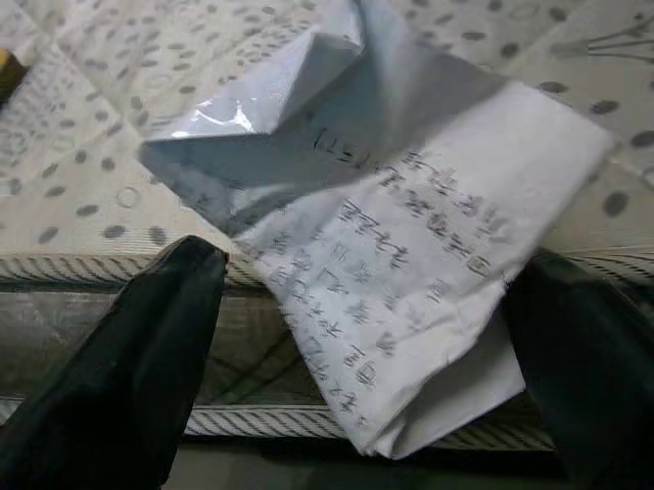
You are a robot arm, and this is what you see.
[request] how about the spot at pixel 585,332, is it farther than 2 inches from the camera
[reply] Yes
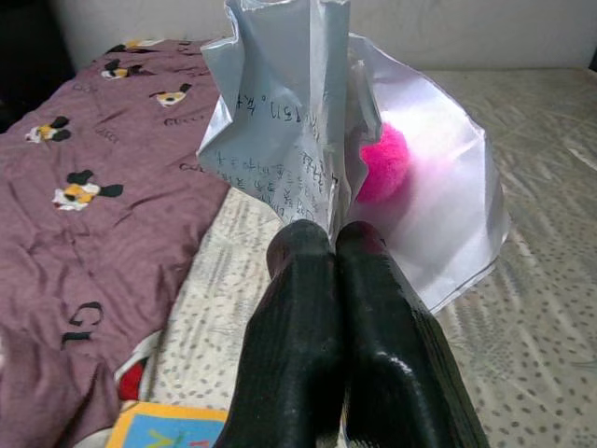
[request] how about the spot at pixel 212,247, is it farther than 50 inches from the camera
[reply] No
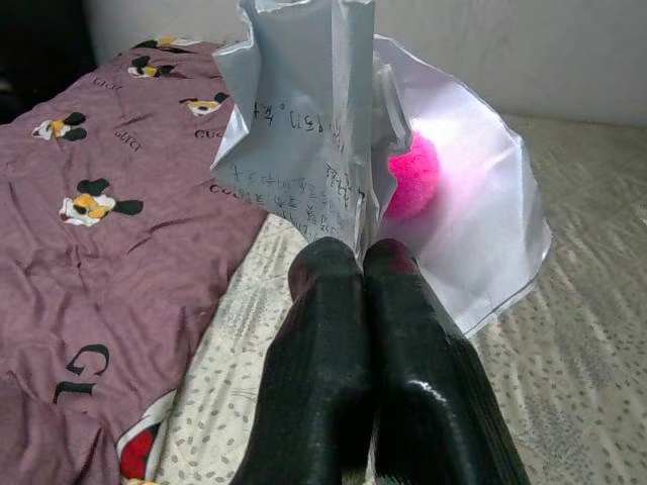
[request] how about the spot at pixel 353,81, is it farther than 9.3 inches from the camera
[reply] No
